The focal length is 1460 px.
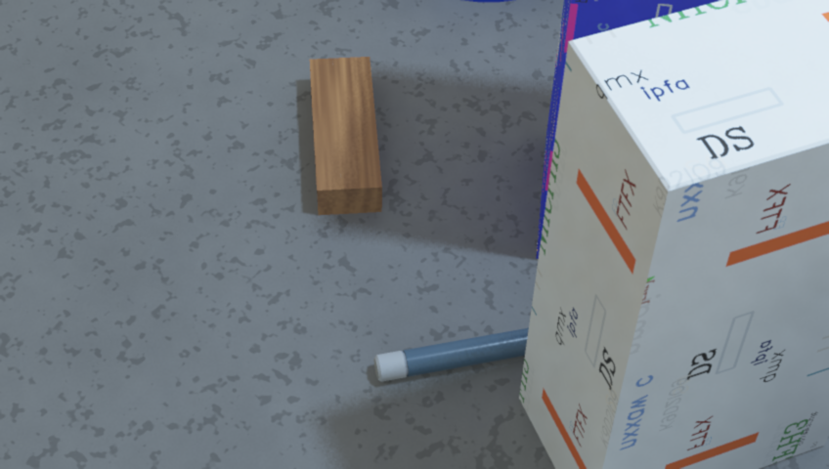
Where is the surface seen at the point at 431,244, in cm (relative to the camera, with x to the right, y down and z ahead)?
(0.7, 0.4, 58.7)

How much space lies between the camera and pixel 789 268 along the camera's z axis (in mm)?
421

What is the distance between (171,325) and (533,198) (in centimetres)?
15.7

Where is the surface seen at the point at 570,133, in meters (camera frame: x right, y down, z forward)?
(0.045, -0.029, 0.418)

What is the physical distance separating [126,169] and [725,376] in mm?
275

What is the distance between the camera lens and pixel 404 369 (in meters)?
0.539

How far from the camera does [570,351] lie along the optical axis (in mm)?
471

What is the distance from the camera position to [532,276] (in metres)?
0.578

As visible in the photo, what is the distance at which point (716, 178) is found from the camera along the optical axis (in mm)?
371

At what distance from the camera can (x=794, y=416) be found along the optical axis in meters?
0.501

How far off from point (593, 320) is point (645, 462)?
0.067 meters

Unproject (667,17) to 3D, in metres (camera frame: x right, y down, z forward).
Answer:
(0.071, -0.061, 0.407)

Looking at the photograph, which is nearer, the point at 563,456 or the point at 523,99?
the point at 563,456

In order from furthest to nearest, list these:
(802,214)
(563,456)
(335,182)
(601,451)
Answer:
(335,182) > (563,456) > (601,451) > (802,214)

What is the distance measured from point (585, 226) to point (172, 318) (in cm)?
19.9

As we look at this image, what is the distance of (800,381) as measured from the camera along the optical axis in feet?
1.580

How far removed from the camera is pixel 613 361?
437 millimetres

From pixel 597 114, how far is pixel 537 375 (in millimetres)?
142

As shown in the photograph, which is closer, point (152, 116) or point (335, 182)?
point (335, 182)

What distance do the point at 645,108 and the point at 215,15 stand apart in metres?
0.331

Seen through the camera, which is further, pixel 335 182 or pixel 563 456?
pixel 335 182

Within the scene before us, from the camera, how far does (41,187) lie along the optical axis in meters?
0.602

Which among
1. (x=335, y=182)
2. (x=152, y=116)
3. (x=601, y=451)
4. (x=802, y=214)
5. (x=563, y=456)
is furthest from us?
(x=152, y=116)
